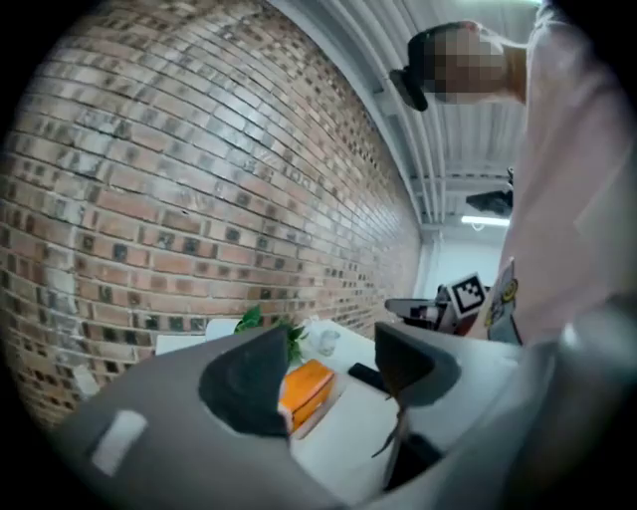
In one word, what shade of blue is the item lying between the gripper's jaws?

Orange

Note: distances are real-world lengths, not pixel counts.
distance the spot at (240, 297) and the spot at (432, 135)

222.6 cm

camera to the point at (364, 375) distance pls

36.5 cm

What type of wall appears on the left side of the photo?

The wall on the left side is made of brick.

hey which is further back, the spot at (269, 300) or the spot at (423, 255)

The spot at (423, 255)

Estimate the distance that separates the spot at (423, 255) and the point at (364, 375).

357.1 cm

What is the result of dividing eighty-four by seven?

Twelve

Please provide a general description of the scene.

A wide-angle camera looks past two dark-tipped gripper jaws toward a white surface holding several items, including an orange object and a green plant. A brick wall rises on the left, and a person in a pale pink top and a dark cap stands on the right. Pipes and lights run along the ceiling overhead.

